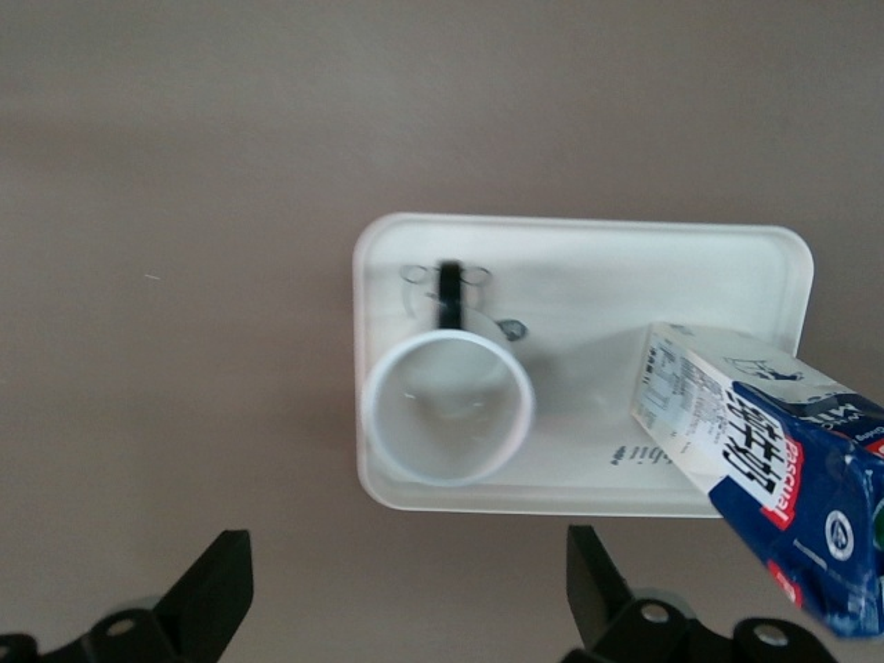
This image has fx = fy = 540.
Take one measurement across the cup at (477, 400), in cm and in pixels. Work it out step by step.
Physical size ~ 8.9 cm
Opposite edges: (395, 347), (527, 433)
Apparent size = sqrt((527 - 395)**2 + (433 - 347)**2) = 158 px
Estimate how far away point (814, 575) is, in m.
0.218
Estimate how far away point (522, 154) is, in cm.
34.4
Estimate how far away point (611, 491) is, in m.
0.411
